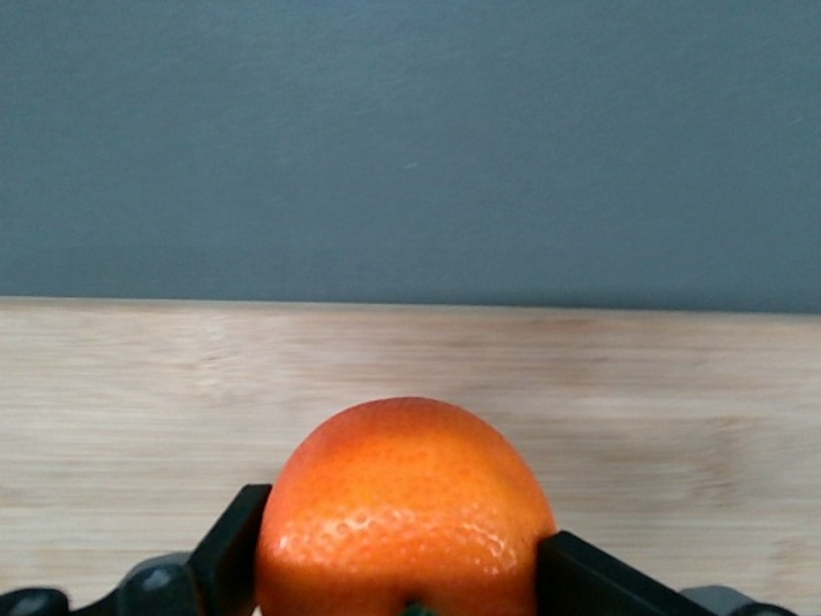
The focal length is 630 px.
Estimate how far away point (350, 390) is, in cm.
21.9
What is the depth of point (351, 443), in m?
0.138
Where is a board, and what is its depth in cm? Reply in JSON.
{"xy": [699, 443], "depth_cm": 22.6}
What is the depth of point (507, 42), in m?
0.209
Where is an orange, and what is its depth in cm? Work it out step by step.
Pixel: (406, 523)
Endpoints: (259, 537), (544, 537)
Span in the image = 544 - 259 = 285 px
Real span: about 6.1 cm
Depth = focal length * real span / span in the image = 630 * 6.1 / 285 = 13.5 cm
